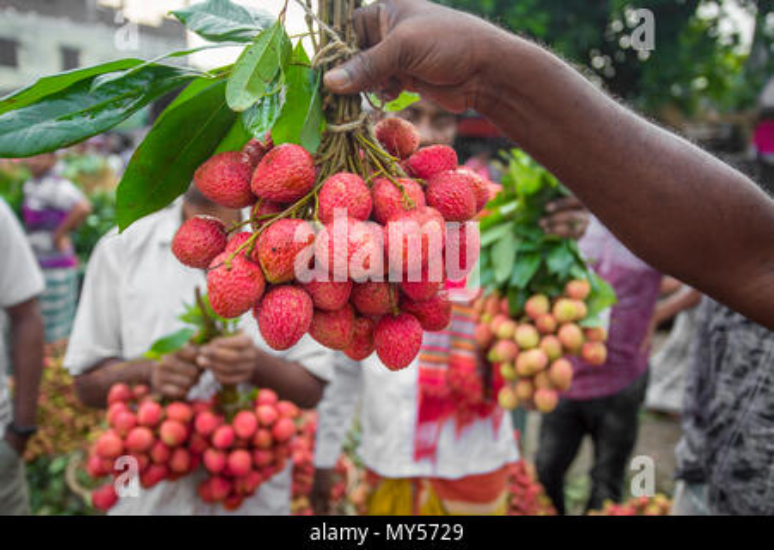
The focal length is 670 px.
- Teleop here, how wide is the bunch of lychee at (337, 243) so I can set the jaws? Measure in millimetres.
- The span of the bunch of lychee at (337, 243) from edge to edge is 176 millimetres.
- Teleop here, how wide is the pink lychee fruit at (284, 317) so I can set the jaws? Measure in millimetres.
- The span of the pink lychee fruit at (284, 317) from edge to edge is 32 millimetres.
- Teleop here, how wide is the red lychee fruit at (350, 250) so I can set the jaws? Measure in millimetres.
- The span of the red lychee fruit at (350, 250) from edge to edge is 37 millimetres.
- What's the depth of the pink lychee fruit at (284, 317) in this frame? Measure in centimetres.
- The pink lychee fruit at (284, 317) is at a depth of 37.7 centimetres.
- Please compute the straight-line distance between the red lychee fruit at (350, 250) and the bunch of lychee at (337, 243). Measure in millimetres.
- The Euclidean distance from the red lychee fruit at (350, 250) to the bunch of lychee at (337, 243) measures 8 millimetres.
